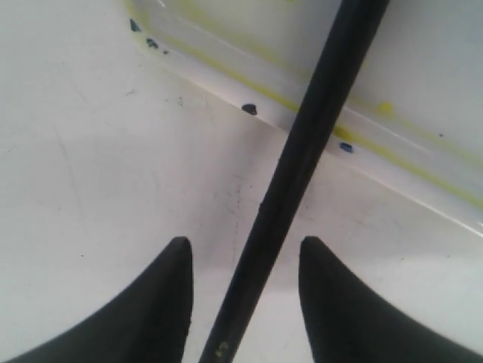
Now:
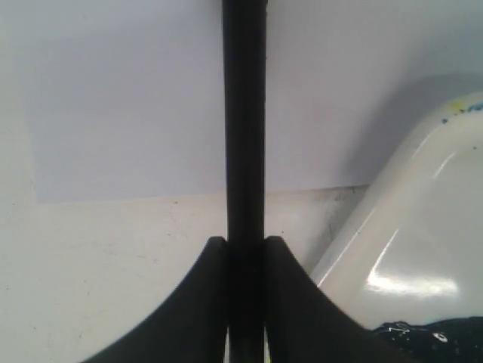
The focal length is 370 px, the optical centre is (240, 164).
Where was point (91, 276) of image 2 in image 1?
out of view
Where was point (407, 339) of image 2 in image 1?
out of view
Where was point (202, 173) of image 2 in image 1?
out of view
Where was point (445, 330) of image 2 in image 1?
out of view
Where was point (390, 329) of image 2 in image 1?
out of view
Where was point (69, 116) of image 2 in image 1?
out of view
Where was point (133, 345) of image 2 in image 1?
on the gripper
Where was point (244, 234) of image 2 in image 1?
moved
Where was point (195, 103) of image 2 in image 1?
out of view
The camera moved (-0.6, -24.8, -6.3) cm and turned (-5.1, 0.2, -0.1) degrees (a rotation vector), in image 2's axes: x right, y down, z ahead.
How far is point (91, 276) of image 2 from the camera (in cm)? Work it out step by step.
In image 1: out of view, so can't triangulate
Depth ≈ 17.5 cm
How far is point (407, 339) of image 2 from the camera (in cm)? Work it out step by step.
In image 1: out of view, so can't triangulate
Depth ≈ 15.1 cm
